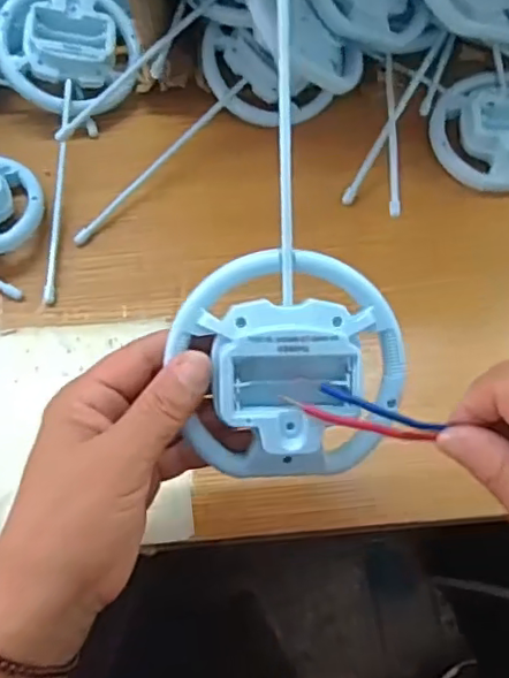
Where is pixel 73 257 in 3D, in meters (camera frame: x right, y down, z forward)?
(-0.122, -0.055, 0.446)

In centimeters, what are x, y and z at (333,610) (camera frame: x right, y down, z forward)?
(11.7, 40.6, 103.2)

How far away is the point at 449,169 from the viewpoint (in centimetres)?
47.1

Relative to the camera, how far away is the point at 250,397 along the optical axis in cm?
28.4

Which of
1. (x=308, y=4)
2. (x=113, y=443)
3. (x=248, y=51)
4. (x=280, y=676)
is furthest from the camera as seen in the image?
(x=280, y=676)

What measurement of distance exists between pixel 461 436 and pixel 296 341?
0.245ft

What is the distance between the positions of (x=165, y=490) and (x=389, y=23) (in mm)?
347

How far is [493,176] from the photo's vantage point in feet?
1.518

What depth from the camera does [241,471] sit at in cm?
29.7

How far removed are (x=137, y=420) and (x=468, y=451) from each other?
0.429 ft

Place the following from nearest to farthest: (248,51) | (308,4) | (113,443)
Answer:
(113,443)
(308,4)
(248,51)

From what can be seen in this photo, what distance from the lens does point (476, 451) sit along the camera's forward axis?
267 millimetres

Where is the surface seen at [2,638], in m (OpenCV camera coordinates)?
(-0.092, 0.109, 0.247)

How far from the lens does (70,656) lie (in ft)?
0.906

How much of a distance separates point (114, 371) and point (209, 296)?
52mm

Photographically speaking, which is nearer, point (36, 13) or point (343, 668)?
point (36, 13)

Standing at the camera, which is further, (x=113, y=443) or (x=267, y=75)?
(x=267, y=75)

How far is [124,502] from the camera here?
0.863 feet

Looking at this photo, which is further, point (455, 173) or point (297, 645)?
point (297, 645)

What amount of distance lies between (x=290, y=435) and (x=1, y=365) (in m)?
0.206

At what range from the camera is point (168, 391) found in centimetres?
27.7

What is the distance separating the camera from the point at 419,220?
477 millimetres

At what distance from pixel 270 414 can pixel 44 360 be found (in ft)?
0.595
